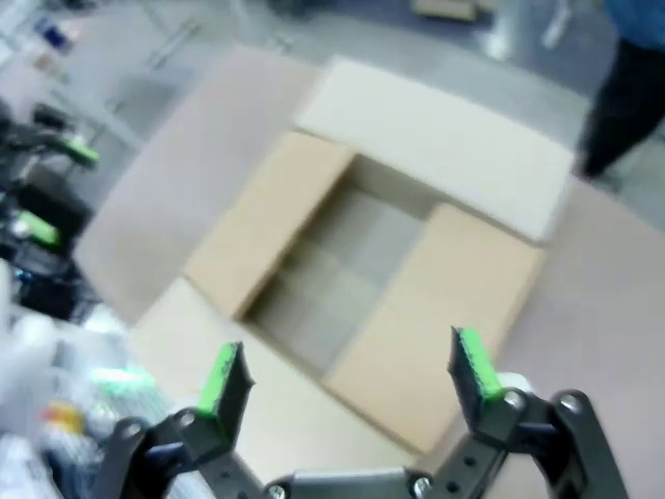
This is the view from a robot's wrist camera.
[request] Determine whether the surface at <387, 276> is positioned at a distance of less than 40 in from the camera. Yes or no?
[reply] Yes.
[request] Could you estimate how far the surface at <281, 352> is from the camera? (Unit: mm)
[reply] 413 mm from the camera.
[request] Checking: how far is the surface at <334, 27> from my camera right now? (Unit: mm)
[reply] Roughly 1884 mm from the viewpoint.
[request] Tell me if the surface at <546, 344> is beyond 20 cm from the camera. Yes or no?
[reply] Yes.
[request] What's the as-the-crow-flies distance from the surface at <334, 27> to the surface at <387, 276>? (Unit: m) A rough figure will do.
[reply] Close to 1.93 m.
